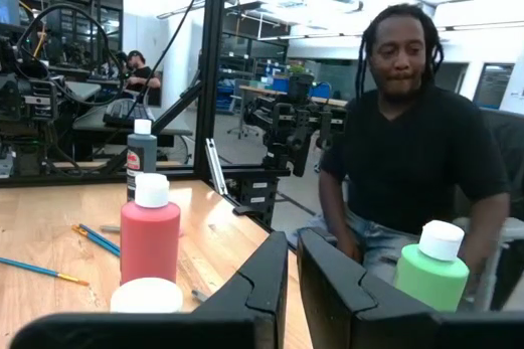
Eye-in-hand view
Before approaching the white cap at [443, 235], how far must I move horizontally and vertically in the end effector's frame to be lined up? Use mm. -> right: 128 millimetres, then down: 64 millimetres
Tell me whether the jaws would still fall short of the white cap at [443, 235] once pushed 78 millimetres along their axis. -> yes
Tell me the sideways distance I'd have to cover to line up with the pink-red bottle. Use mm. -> left: 98 millimetres
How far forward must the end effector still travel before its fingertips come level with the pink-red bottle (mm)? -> around 141 millimetres
